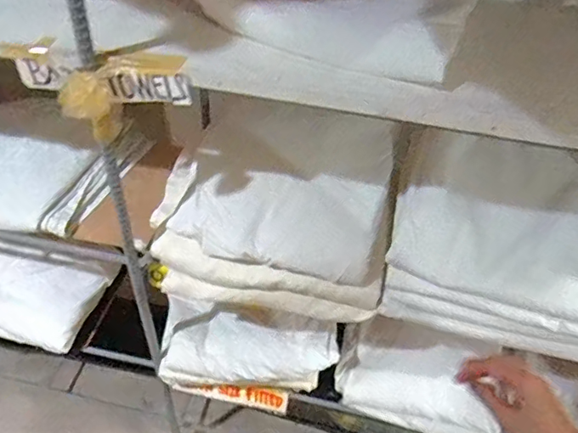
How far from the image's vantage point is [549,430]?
51.5 centimetres

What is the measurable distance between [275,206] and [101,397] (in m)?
0.99

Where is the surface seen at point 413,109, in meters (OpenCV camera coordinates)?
(0.129, -0.110, 0.518)

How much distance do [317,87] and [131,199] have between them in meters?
0.54

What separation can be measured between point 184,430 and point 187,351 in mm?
503

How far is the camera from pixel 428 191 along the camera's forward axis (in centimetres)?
72.8

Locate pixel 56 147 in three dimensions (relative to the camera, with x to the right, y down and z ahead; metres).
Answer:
(-0.415, -0.124, 0.895)

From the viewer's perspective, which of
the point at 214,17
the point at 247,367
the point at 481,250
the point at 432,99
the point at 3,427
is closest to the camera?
the point at 432,99

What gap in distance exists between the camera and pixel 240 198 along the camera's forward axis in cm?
73.7

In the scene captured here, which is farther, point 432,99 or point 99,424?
point 99,424

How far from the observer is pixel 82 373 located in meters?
1.43

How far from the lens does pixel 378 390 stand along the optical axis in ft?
3.26

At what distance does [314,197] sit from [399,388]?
1.544 feet

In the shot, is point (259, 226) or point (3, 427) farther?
point (3, 427)

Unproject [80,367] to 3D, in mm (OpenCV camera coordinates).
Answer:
(-585, 423, 1416)

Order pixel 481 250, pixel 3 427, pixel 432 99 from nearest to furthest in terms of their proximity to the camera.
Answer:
pixel 432 99
pixel 481 250
pixel 3 427

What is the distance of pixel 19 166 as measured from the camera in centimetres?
88.4

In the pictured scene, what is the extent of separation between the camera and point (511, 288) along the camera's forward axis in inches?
26.98

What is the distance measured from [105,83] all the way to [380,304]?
1.584 ft

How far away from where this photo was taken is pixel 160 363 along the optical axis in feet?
3.28

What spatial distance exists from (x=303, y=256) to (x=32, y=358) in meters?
1.10

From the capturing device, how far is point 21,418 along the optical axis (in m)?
1.39

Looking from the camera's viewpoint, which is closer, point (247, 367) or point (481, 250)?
point (481, 250)
